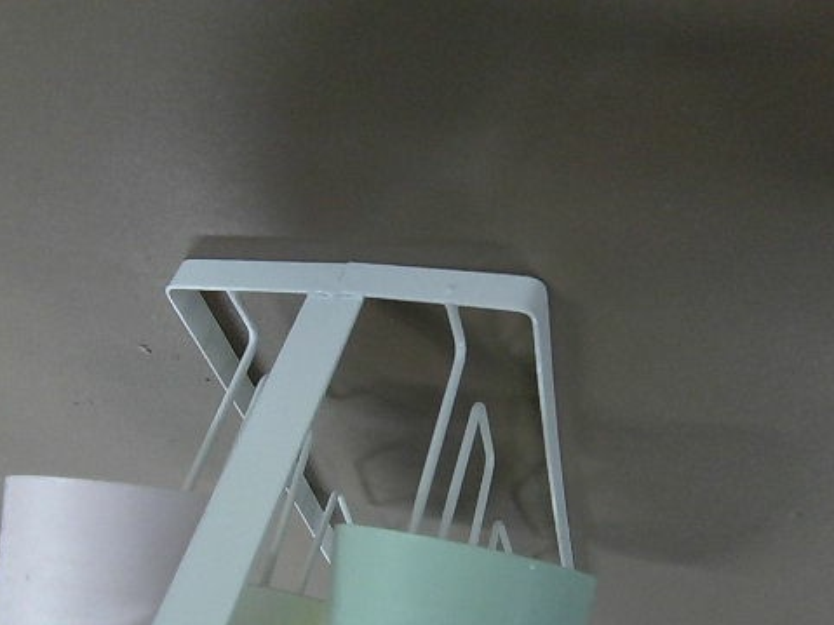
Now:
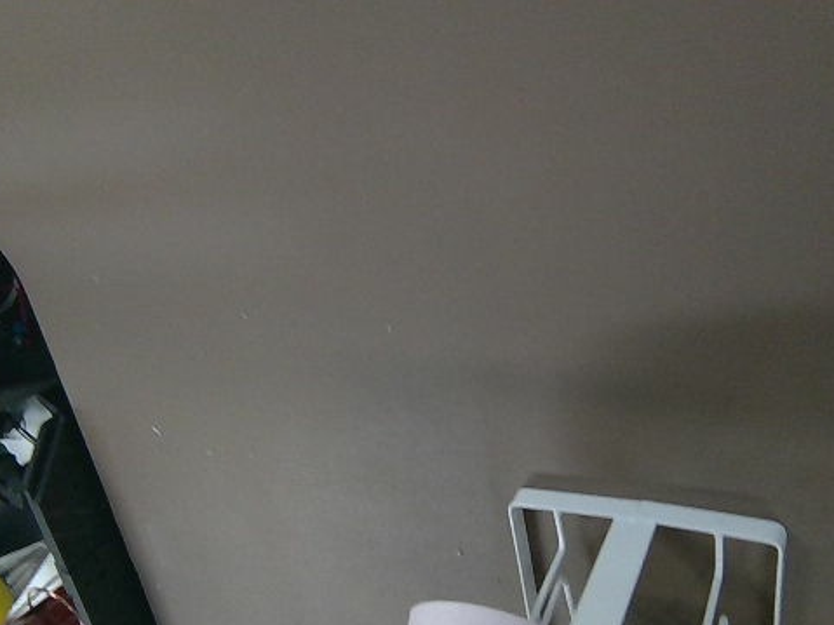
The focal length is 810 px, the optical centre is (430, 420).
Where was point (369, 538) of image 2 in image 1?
[30, 340]
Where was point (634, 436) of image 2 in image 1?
[314, 169]
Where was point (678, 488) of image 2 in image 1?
[393, 241]
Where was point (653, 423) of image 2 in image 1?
[335, 147]
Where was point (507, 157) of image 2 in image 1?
out of view
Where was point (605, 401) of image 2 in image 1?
[255, 117]
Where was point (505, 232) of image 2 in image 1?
out of view
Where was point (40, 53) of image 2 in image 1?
out of view
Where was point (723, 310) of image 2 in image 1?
out of view
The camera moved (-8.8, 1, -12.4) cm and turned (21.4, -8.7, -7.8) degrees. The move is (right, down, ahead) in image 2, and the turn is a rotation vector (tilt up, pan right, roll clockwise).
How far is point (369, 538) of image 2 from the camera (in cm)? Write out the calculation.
In image 1: (30, 340)
Lens distortion: small
Corrected for the turn = (30, 340) rotated by (-21.4, 8.7, 7.8) degrees = (161, 599)
Shift in x = 161 - 369 = -208 px
Pixels from centre = 161 - 430 = -269 px
Depth = (focal length · move right - pixels from centre · move ahead) / shift = (810 · (-8.8) - (-269) · (-12.4)) / (-208) = (-7128 - 3335.6) / (-208) = -10463.6 / (-208) = 50.3 cm
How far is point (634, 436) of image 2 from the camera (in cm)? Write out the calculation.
In image 1: (314, 169)
Lens distortion: small
Corrected for the turn = (314, 169) rotated by (-21.4, 8.7, 7.8) degrees = (454, 475)
Shift in x = 454 - 634 = -180 px
Pixels from centre = 454 - 430 = 24 px
Depth = (focal length · move right - pixels from centre · move ahead) / shift = (810 · (-8.8) - 24 · (-12.4)) / (-180) = (-7128 - (-297.6)) / (-180) = -6830.4 / (-180) = 37.9 cm
